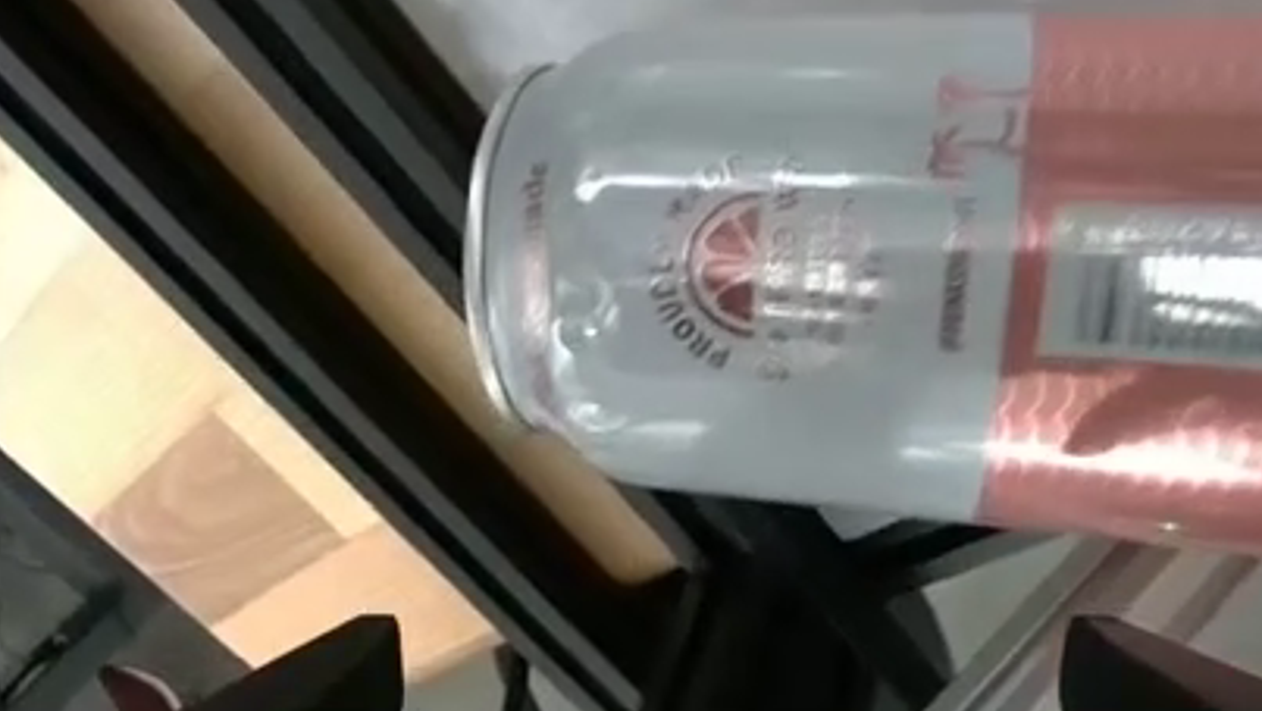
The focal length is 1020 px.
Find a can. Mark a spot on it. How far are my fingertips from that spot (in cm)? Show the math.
Where the fingertips would meet: at (723, 657), depth: about 11.0 cm
Can: at (1144, 280), depth: about 10.5 cm
Forward = object depth - fingertip depth = 10.5 - 11.0 = -0.5 cm
Right of the fingertips: about 4.3 cm
Down from the fingertips: about -4.0 cm
Distance = sqrt(forward^2 + right^2 + down^2) = sqrt((-0.5)^2 + 4.3^2 + (-4.0)^2) = 5.9 cm
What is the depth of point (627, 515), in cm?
22.3
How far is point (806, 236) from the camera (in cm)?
11.6
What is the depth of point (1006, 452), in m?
0.115
